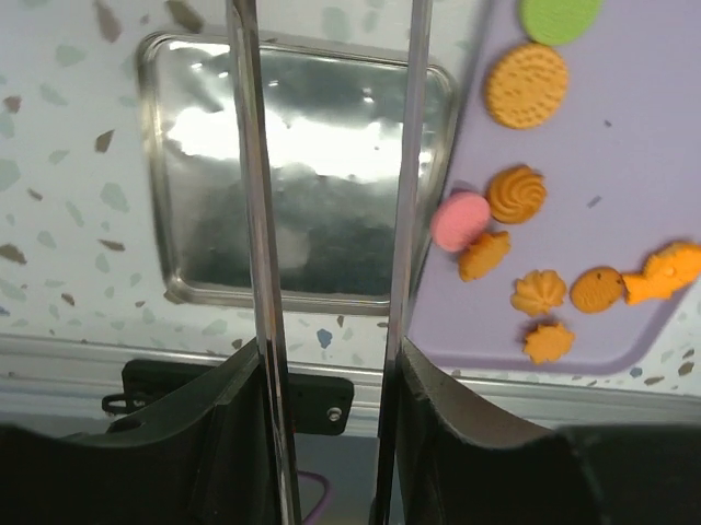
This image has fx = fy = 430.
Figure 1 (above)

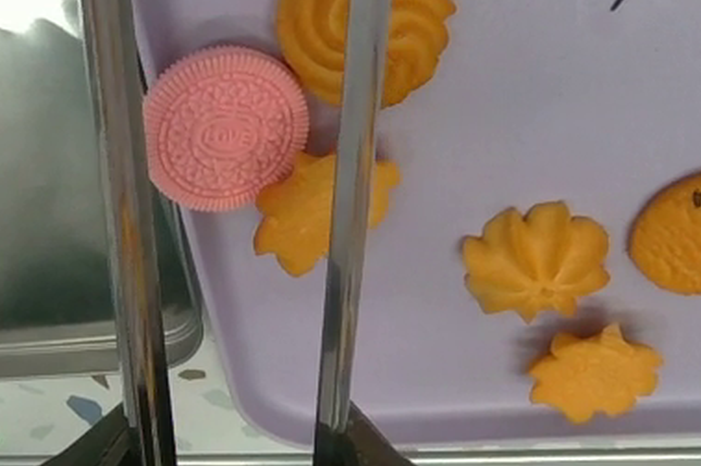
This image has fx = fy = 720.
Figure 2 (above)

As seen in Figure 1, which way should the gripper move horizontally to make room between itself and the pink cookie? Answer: left
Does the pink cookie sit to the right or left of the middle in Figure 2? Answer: left
